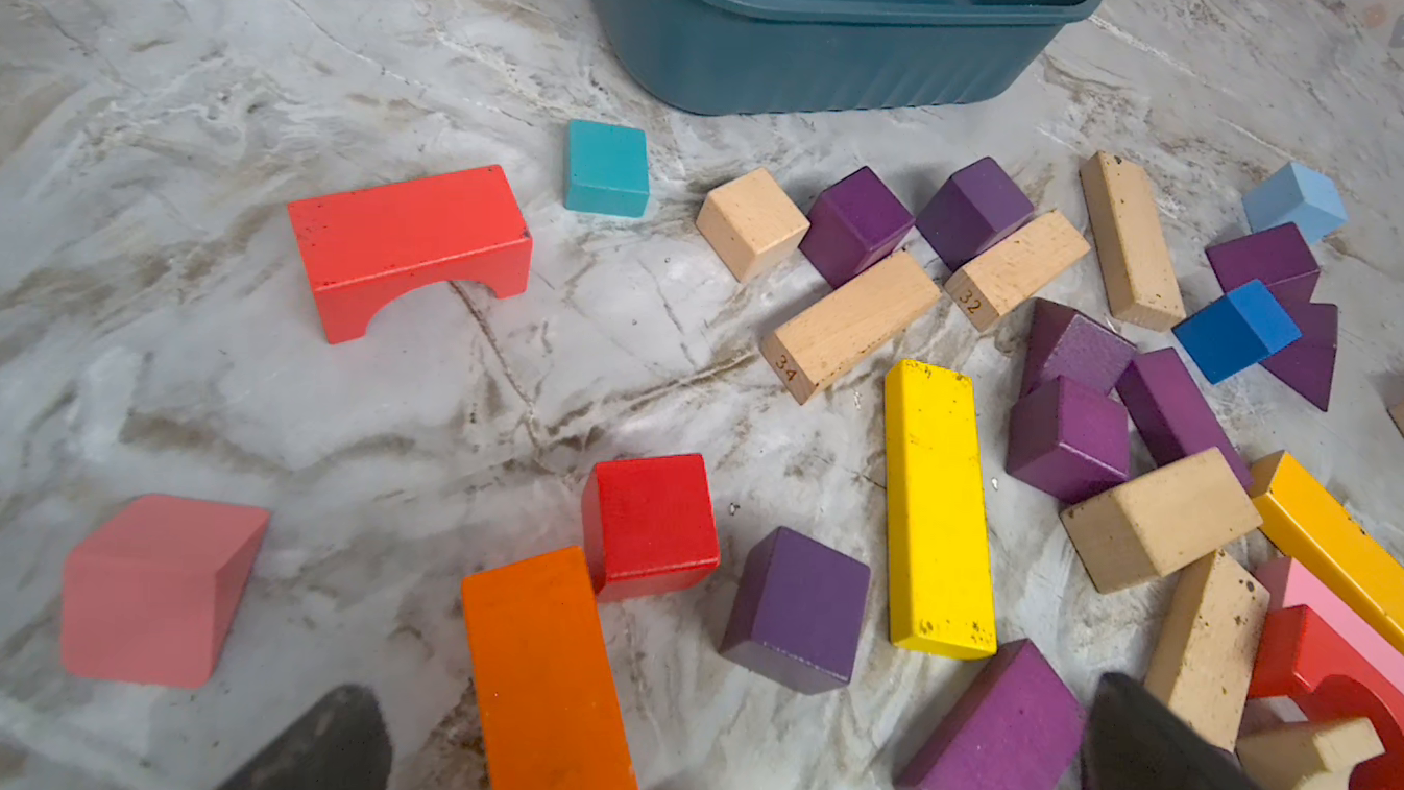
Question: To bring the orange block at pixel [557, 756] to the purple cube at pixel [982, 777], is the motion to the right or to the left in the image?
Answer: right

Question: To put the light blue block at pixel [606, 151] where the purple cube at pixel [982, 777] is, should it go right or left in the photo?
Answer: right

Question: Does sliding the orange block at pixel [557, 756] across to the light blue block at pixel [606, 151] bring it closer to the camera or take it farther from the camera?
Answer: farther

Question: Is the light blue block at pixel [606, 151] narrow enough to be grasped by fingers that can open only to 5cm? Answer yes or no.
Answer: yes

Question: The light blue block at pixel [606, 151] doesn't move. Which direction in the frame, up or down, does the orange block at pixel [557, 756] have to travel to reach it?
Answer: up

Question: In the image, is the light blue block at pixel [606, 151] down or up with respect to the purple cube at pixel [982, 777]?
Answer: up

